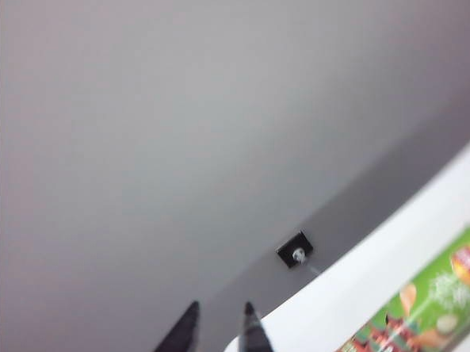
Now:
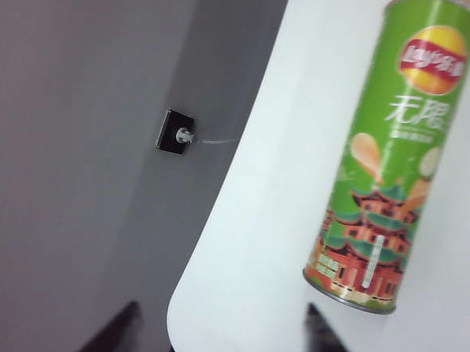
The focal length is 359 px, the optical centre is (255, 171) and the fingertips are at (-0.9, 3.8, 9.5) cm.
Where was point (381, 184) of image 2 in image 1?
[407, 317]
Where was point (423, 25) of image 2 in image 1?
out of view
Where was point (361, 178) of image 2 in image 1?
[396, 308]
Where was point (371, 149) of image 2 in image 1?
[411, 294]
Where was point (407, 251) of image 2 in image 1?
out of view
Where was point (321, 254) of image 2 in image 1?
[348, 342]
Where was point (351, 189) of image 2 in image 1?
[387, 311]
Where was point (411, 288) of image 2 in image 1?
out of view
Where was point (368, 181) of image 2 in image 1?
[400, 312]
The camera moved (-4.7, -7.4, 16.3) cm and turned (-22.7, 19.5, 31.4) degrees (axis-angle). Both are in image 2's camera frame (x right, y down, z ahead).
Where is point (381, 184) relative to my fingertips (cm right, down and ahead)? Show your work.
Match in image 1: (407, 317)
Lens distortion: small
Corrected for the turn = (407, 317) rotated by (22.7, -19.5, -31.4) degrees = (288, 111)
Disparity in x = 288 - 381 = -93 px
Pixels from centre = 288 - 255 = 33 px
Depth = (focal length · move right - pixels from centre · move ahead) / disparity = (359 · (-4.7) - 33 · 16.3) / (-93) = (-1687.3 - 537.9) / (-93) = -2225.2 / (-93) = 23.9 cm
Right of the camera = (x - centre x) · depth / focal length = (381 - 255) · 23.9 / 359 = 8.4 cm
Down from the camera = (y - centre y) · depth / focal length = (184 - 171) · 23.9 / 359 = 0.9 cm
From the fingertips = (right, down, depth) - fingertips = (8.4, 0.9, 23.9) - (-0.9, 3.8, 9.5) = (9.3, -2.9, 14.4) cm
Is that point where the fingertips would close? no
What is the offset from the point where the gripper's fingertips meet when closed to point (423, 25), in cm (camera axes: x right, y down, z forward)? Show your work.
Match in image 1: out of view, so can't triangulate
Depth ≈ 23.4 cm
Right of the camera = (x - centre x) · depth / focal length = (423 - 255) · 23.4 / 359 = 11.0 cm
Down from the camera = (y - centre y) · depth / focal length = (25 - 171) · 23.4 / 359 = -9.5 cm
From the fingertips = (right, down, depth) - fingertips = (11.0, -9.5, 23.4) - (-0.9, 3.8, 9.5) = (11.9, -13.3, 13.9) cm
Is that point where the fingertips would close? no
